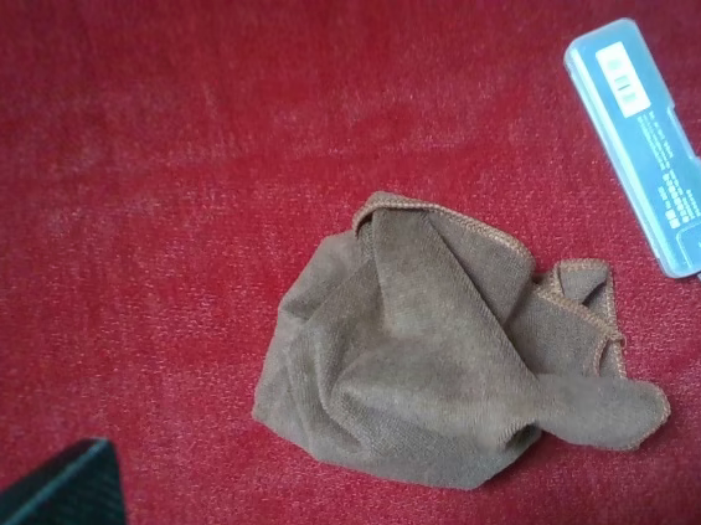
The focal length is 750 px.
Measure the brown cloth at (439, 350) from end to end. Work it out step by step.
True span ≈ 18.1 cm
Endpoints: (280, 305), (669, 415)
Span in the image = √((669 − 280)² + (415 − 305)²) = 404 px
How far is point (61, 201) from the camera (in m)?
0.39
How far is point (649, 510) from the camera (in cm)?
37.2
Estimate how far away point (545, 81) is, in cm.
39.1
